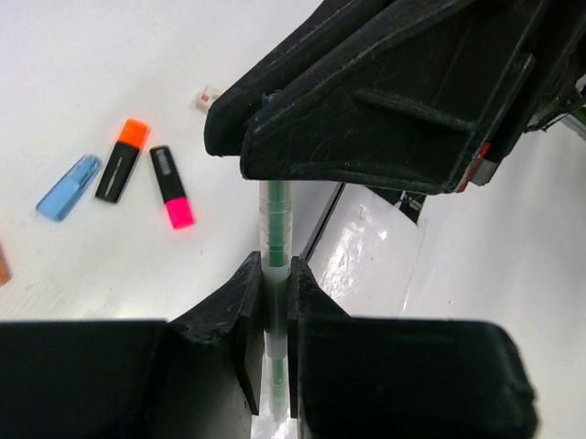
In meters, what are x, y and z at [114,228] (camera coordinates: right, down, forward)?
(-0.202, 0.006, 0.405)

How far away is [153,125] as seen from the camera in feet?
1.484

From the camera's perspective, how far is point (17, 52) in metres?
0.422

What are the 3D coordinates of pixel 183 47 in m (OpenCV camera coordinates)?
(-0.152, -0.245, 0.497)

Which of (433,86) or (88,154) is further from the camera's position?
(88,154)

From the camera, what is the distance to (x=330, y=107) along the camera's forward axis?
9.6 centimetres

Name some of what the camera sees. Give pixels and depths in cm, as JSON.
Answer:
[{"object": "green pen", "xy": [276, 215], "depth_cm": 10.7}]

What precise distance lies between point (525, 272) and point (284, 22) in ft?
1.858

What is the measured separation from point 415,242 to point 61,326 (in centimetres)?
53.8

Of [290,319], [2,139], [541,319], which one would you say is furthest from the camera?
[541,319]

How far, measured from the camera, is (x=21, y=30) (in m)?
0.431

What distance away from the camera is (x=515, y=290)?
1.883ft

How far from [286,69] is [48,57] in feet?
1.549

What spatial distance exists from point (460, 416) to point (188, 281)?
0.412m

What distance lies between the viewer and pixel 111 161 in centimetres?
41.1

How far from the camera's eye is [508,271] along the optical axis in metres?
0.580

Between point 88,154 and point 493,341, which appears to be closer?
point 493,341

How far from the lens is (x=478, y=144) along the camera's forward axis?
123 mm
